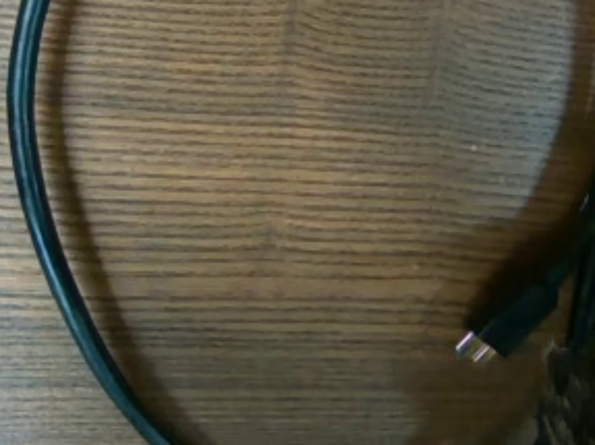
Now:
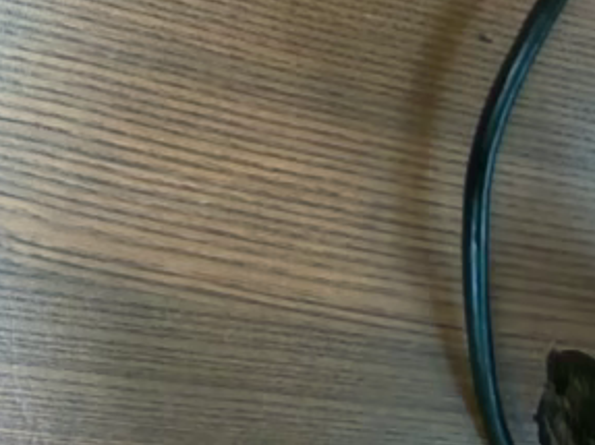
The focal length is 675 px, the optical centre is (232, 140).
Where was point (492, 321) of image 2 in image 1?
[102, 287]
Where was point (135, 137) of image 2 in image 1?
out of view
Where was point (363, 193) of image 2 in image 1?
out of view
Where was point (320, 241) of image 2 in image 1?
out of view
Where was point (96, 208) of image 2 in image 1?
out of view
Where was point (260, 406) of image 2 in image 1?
out of view
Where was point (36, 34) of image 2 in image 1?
out of view
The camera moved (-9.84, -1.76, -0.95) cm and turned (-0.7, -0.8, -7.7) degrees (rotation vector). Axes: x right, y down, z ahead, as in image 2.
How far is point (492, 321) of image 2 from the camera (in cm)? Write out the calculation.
Same point in image 1: (102, 287)
Lens distortion: small
With the camera's turn undone = (102, 287) rotated by (0.7, 0.8, 7.7) degrees = (94, 260)
Parallax in x = 94 - 492 = -398 px
Pixels from centre = 94 - 232 = -138 px
Depth = (focal length * move right - pixels from centre * move ahead) / parallax = (675 * (-9.84) - (-138) * (-0.95)) / (-398) = (-6642 - 131.1) / (-398) = -6773.1 / (-398) = 17.0 cm
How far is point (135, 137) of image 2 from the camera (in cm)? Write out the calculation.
Same point in image 1: out of view, so can't triangulate
Estimated depth: about 15.4 cm
